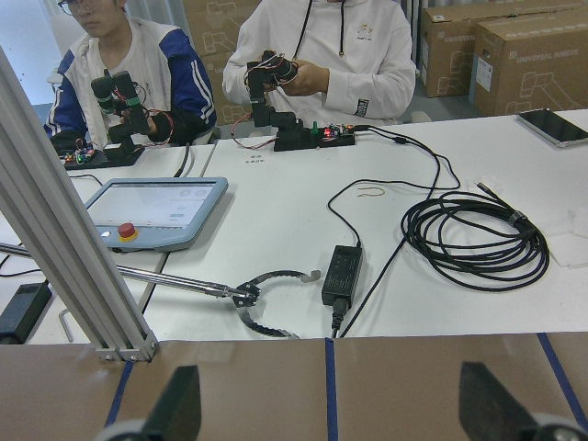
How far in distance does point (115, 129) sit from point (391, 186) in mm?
708

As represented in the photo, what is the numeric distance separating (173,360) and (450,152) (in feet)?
2.32

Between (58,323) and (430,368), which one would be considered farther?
(58,323)

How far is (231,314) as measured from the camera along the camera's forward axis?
0.64 m

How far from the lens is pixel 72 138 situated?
143.1cm

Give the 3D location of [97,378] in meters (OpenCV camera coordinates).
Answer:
(-0.238, 0.190, 0.502)

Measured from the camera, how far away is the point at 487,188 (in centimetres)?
80.1

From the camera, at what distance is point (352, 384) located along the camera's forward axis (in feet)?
1.50

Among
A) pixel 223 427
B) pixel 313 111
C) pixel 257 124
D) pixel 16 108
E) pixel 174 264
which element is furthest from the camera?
pixel 313 111

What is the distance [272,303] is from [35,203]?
36.9 cm

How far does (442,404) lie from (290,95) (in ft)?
3.27

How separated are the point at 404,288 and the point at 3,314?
2.083 ft

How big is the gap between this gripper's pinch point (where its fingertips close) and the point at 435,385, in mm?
333

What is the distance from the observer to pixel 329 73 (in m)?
1.25

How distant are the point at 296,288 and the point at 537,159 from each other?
57.4cm

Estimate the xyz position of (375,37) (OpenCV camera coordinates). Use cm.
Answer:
(22.5, -53.5, 125.6)

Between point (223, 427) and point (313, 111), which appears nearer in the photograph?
point (223, 427)

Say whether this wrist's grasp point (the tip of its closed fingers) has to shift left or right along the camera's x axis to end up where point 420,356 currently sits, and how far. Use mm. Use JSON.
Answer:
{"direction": "right", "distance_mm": 124}

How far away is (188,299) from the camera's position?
2.234 ft

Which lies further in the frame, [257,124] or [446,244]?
[257,124]

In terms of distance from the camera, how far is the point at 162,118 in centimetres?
114.7

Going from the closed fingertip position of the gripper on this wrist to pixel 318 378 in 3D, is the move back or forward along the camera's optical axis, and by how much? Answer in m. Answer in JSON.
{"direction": "forward", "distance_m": 0.308}

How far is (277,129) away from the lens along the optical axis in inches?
43.21

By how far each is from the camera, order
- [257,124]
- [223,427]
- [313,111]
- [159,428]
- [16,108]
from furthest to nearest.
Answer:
[313,111]
[257,124]
[223,427]
[16,108]
[159,428]

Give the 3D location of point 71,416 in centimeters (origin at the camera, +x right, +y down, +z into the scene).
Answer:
(-25.3, 22.0, 46.8)

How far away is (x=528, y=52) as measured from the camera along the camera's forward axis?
7.125ft

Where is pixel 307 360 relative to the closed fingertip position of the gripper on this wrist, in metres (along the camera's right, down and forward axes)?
(-0.001, 0.104, 0.327)
